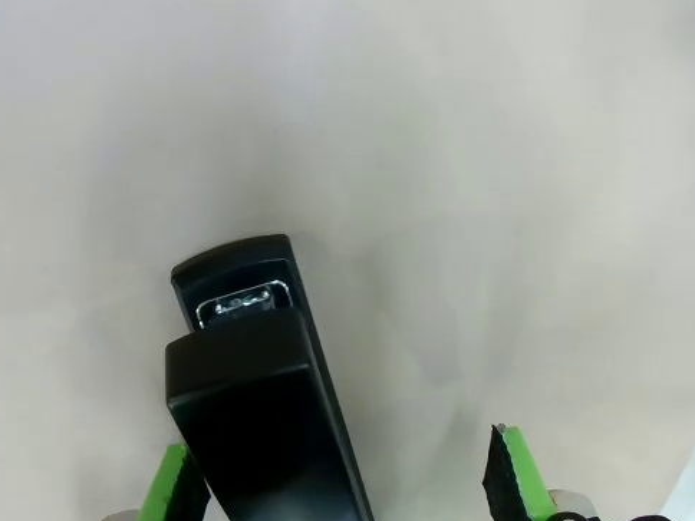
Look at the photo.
Q: In terms of distance to the camera, which is greater: the spot at pixel (217, 102) or the spot at pixel (593, 148)? Tell me briefly.
A: The spot at pixel (593, 148) is further.
Q: What depth does the camera see the spot at pixel (487, 17) at? Tell me briefly.
A: Looks like 5.3 inches.
Q: Compute the depth of the spot at pixel (25, 333) in camera coordinates. Tell me briefly.
A: Its depth is about 5.1 inches.
